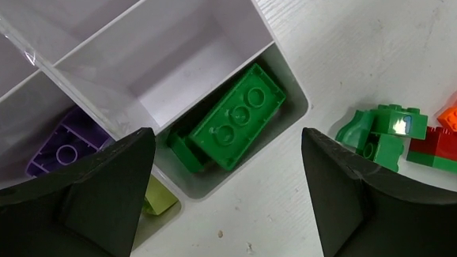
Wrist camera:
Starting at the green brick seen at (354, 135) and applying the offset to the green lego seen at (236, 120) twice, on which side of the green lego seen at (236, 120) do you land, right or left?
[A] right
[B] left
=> B
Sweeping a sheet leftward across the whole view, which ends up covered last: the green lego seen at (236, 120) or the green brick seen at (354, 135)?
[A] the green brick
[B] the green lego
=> B
